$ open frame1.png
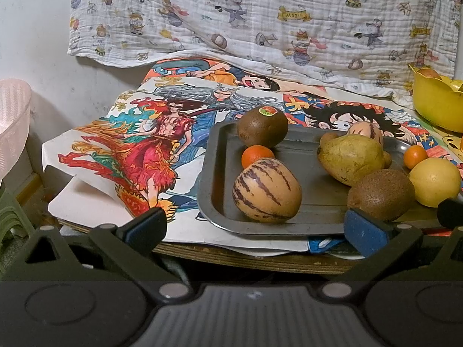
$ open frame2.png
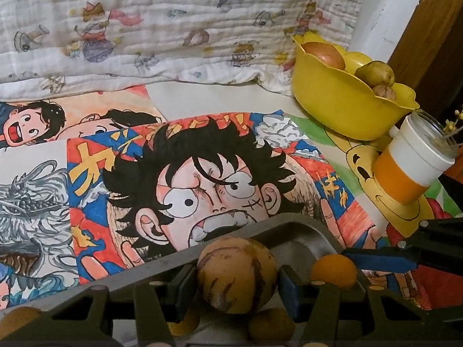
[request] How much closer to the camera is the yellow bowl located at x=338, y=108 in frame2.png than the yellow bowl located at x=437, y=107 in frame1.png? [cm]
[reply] 16.5 cm
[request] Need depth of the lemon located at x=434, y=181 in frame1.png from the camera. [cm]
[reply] 24.1 cm
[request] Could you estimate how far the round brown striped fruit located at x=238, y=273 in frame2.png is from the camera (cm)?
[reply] 14.3 cm
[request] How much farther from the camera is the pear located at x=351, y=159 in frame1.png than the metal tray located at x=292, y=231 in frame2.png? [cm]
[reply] 3.8 cm
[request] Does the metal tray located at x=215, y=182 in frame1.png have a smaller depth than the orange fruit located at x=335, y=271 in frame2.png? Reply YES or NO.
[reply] NO
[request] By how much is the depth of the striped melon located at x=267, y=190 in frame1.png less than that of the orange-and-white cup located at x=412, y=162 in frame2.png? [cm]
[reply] 6.4 cm
